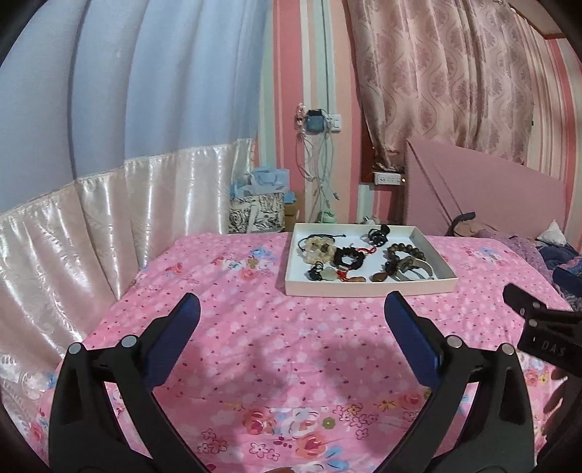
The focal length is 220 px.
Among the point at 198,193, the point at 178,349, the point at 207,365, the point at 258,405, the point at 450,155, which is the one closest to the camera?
the point at 178,349

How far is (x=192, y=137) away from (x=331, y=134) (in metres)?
0.74

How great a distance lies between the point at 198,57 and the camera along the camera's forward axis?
43.4cm

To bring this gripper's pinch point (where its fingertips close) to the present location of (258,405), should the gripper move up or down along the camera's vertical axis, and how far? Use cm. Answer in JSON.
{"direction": "down", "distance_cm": 15.7}

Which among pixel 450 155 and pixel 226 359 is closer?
pixel 226 359

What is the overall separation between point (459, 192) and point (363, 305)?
42.67 inches

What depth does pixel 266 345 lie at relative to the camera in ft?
0.91

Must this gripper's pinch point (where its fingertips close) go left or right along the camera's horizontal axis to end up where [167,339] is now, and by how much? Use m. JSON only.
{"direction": "left", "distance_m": 0.048}

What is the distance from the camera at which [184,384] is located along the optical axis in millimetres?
204

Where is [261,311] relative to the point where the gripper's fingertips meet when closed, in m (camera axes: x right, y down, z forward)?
(-0.045, 0.090, 0.207)

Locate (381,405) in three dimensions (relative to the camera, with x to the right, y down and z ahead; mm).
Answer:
(102, 195, 181)

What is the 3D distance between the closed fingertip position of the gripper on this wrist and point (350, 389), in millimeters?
181

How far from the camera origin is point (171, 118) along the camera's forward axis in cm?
43.1

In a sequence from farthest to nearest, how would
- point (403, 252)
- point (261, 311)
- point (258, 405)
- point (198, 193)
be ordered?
point (198, 193)
point (403, 252)
point (261, 311)
point (258, 405)

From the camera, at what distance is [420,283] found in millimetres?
342

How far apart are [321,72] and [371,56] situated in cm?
27.3

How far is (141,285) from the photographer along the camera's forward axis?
14.54 inches

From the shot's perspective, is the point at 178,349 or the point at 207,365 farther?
the point at 207,365

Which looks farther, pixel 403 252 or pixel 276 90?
pixel 276 90

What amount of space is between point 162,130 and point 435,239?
74.1cm

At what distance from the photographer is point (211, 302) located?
0.34m

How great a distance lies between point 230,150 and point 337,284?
1.618 feet

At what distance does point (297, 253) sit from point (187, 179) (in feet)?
1.21

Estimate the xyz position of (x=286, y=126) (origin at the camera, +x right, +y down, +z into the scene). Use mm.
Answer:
(-21, -538, 1064)

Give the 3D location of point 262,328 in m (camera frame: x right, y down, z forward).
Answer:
(-0.040, 0.139, 0.305)

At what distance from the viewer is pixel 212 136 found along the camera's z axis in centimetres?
57.8

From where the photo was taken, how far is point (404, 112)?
0.93 metres
